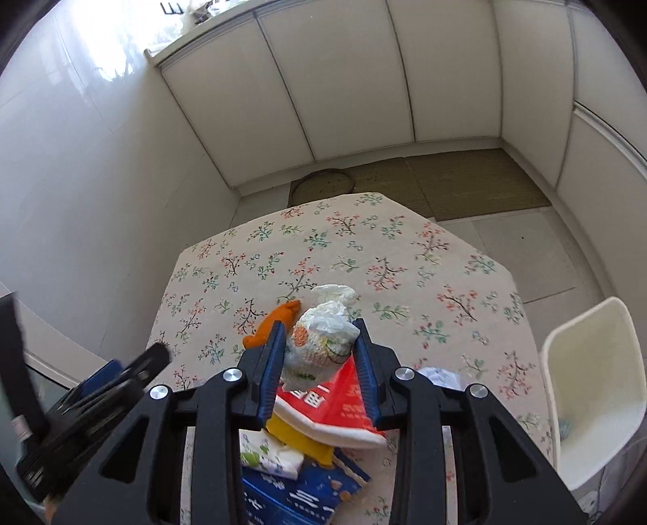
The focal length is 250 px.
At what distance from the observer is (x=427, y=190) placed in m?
0.77

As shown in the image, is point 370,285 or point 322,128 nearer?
point 370,285

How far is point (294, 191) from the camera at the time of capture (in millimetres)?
986

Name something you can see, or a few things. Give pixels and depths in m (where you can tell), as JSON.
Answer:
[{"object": "crumpled wrapper", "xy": [322, 339], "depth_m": 0.113}, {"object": "white bin", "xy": [595, 388]}, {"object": "orange peel", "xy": [270, 326]}]

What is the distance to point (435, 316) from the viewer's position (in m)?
0.27

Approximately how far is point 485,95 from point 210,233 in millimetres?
1185

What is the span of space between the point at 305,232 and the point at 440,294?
0.23 metres

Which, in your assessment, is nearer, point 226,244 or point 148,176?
point 226,244

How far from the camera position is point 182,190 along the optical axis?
733 mm

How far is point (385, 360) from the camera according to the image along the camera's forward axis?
9.1cm

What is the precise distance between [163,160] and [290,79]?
49.6cm

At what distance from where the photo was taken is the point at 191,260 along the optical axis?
0.48 metres

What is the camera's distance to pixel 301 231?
41.2 cm

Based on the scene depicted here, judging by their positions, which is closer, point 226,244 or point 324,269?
point 324,269

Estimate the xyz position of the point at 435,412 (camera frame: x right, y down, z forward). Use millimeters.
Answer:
(35, 44, 60)

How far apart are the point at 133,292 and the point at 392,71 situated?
1.01 meters

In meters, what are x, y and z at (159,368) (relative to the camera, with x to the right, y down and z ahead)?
(-0.114, 0.072, 0.141)

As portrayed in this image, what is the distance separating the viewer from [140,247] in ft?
1.78
